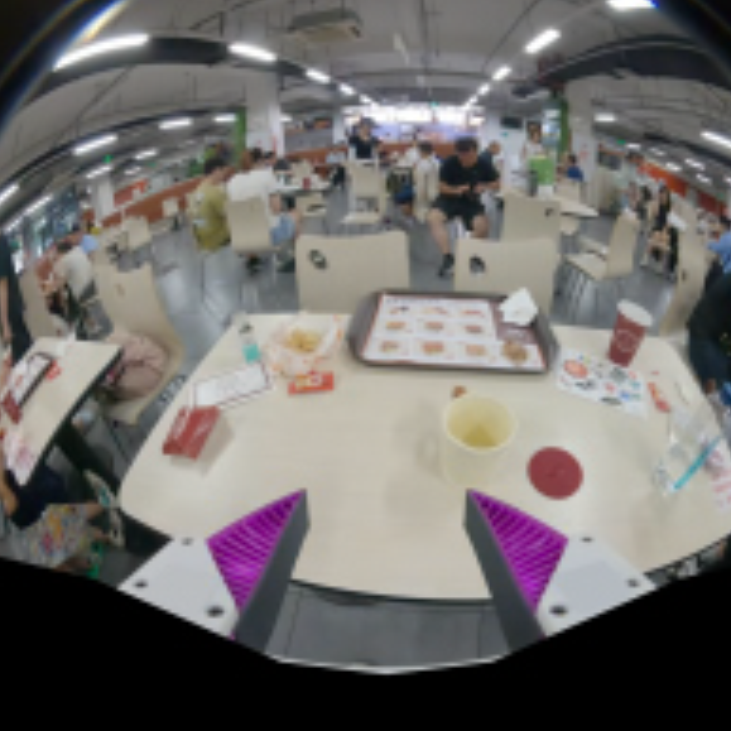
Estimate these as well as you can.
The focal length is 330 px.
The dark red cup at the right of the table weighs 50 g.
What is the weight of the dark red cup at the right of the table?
The dark red cup weighs 50 g.
The red cup @ (630,335) or the pale round cup @ (475,433): which one is farther away from the camera?
The red cup
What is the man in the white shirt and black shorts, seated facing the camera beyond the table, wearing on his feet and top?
His top is actually black rather than white, and he is wearing shoes.
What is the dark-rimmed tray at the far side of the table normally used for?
It is normally used for carrying food and drinks to and from a table.
Q: distance between the smooth beige tabletop @ (342,463) and the pale round cup @ (475,433)?
19.3 centimeters
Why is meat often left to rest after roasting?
Resting lets the juices settle back through the meat, so fewer run out when it is carved.
If I'm looking through this camera, how far away is the smooth beige tabletop @ (342,463)?
46.4 centimeters
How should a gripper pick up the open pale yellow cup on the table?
Grip it gently around its sides and keep it upright, in case there is something inside.
please estimate depth for the flat red disc @ (554,475)
40.0 centimeters
